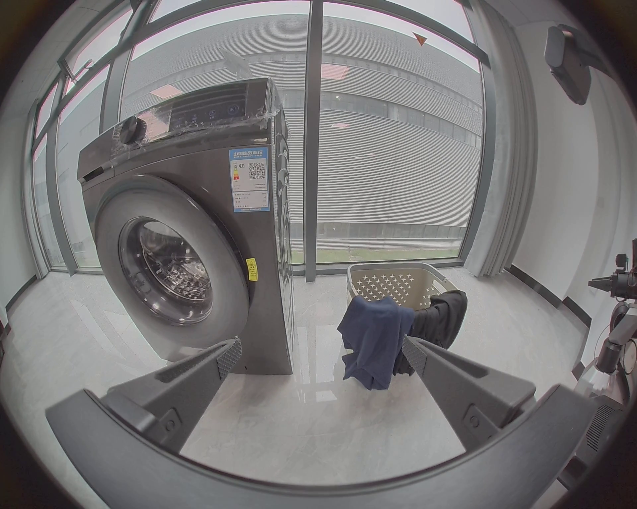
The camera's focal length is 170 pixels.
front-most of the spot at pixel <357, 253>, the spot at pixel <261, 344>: spot at pixel <261, 344>
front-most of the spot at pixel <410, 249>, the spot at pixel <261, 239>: spot at pixel <261, 239>
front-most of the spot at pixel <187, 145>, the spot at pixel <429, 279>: spot at pixel <187, 145>
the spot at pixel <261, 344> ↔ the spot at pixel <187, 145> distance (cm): 51.4
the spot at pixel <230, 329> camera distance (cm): 36.8
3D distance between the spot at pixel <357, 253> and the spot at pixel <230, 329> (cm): 104.8
